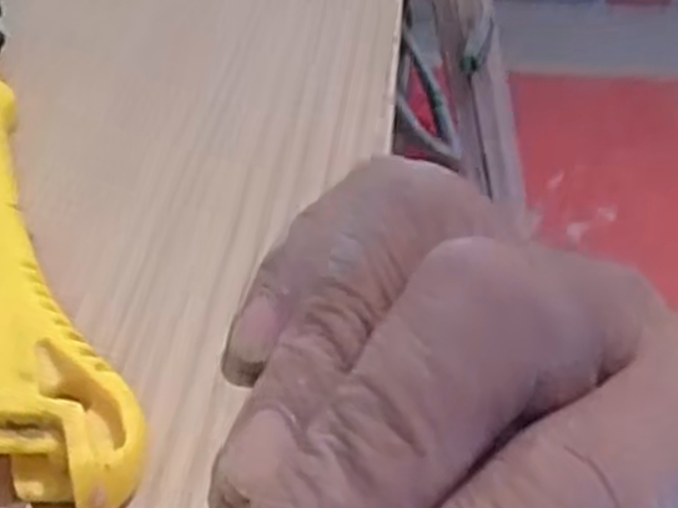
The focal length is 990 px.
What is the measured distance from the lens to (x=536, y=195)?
5.251ft

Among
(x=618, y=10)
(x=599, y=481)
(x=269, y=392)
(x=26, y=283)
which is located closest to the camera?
(x=599, y=481)

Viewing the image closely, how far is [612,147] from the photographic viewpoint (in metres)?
1.676

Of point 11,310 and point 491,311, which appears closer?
point 491,311

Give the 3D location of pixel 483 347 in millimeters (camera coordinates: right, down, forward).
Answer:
(17, 11, 119)

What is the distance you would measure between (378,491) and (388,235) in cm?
3.7

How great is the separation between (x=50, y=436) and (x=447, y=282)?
0.057m

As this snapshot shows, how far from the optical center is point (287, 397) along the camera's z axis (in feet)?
0.444

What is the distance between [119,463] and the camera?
131 mm

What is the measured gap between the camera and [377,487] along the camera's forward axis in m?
0.118

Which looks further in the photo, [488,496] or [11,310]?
[11,310]

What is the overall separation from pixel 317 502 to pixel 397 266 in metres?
0.035

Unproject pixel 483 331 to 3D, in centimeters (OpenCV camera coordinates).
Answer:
(1.7, 0.9, 11.9)

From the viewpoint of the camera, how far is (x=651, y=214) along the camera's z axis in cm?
160.4

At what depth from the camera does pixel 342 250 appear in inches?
5.57

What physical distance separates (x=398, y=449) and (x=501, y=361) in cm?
1.6

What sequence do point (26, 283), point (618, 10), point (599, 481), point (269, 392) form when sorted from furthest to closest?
point (618, 10) > point (26, 283) > point (269, 392) > point (599, 481)

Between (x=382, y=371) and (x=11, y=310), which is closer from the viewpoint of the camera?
(x=382, y=371)

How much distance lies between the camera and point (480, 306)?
0.392 feet

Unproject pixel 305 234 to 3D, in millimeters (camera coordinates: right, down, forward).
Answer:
(-5, -3, 158)

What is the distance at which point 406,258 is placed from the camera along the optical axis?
0.451 ft

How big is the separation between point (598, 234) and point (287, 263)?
4.856 feet
